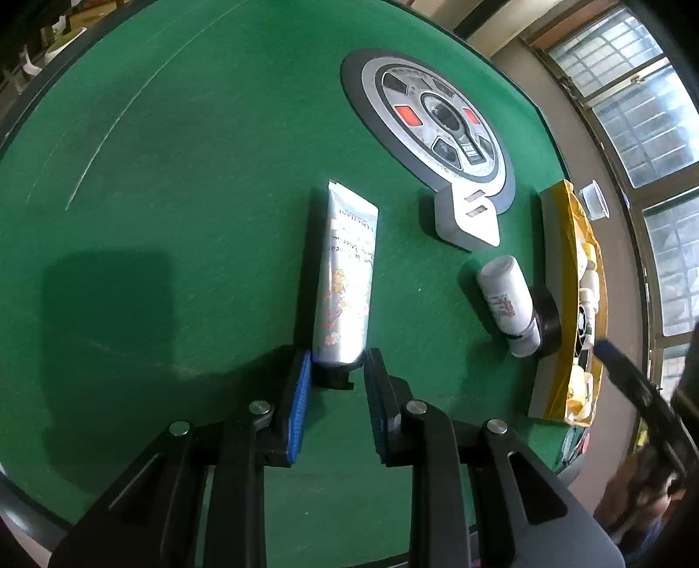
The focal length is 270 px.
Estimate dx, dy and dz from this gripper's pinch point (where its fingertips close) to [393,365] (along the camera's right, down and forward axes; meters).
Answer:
(0.032, 0.008, 0.016)

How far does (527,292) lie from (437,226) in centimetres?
8.2

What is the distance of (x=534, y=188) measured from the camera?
0.273 meters

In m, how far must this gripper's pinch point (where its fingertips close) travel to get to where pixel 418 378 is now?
0.057

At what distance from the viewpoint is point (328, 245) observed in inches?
4.79

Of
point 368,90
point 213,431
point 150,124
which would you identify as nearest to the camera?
point 213,431

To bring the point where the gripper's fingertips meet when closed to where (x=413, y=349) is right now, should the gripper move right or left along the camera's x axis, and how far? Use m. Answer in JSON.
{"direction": "right", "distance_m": 0.045}

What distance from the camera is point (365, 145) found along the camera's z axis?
0.169 meters

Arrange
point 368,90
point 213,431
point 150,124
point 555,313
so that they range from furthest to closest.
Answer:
point 368,90
point 555,313
point 150,124
point 213,431

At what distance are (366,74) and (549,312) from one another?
25.5 cm

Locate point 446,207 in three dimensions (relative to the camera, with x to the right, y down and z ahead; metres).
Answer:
(0.071, -0.053, 0.160)

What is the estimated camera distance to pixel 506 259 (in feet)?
0.526

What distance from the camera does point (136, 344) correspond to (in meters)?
0.100

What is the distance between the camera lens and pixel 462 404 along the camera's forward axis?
162 millimetres

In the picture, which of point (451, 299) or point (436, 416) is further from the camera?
point (451, 299)

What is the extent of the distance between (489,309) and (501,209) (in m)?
0.108

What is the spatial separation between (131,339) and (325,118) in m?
0.181

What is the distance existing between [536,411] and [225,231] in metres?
0.281

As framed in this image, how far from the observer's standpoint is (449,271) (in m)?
0.176

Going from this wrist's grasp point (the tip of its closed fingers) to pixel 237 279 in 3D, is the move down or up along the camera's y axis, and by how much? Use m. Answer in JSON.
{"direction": "up", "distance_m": 0.040}

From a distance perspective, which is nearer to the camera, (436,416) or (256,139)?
(436,416)

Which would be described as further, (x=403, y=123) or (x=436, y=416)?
(x=403, y=123)

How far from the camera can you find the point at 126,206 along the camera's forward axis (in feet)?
0.348

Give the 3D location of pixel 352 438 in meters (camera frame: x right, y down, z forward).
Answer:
(0.008, 0.080, 0.130)

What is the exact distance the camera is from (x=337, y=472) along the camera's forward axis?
0.403ft

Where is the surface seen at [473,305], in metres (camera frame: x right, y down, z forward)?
(0.099, 0.011, 0.180)

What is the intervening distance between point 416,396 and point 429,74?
34.0cm
